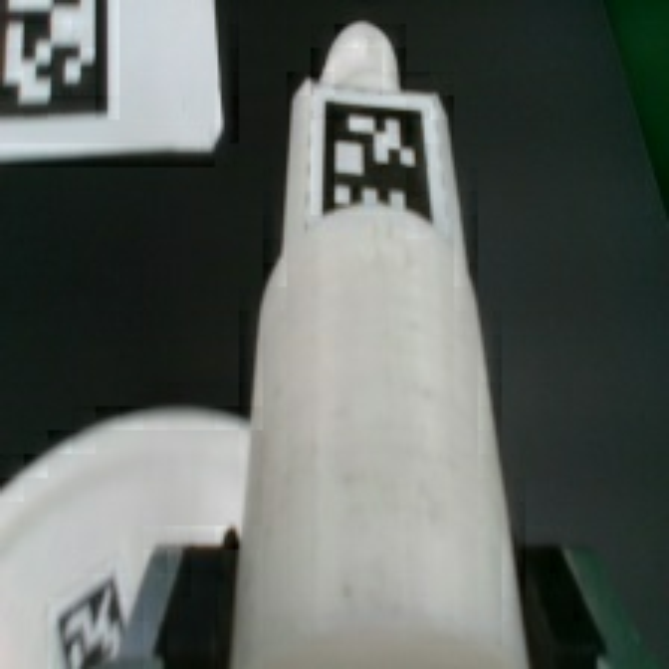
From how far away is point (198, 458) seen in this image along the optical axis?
18.3 centimetres

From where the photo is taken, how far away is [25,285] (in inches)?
7.54

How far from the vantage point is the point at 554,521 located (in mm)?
215

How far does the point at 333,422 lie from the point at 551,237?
0.654 feet

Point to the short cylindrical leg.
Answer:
(374, 330)

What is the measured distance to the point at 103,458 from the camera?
172mm

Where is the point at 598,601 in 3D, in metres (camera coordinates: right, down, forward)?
(0.053, 0.032, 0.097)

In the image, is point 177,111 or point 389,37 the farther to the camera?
point 389,37

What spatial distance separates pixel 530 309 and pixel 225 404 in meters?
0.15

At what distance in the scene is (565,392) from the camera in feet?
0.76

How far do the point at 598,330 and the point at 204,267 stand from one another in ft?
0.64

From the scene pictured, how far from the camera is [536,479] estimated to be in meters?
0.22

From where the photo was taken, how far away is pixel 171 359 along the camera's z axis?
197mm

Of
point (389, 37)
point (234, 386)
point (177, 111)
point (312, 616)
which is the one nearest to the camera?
point (312, 616)

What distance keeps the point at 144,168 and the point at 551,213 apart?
8.05 inches

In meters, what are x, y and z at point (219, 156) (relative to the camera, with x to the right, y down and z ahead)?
(-0.056, -0.046, 0.222)

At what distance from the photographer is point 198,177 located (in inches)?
8.56
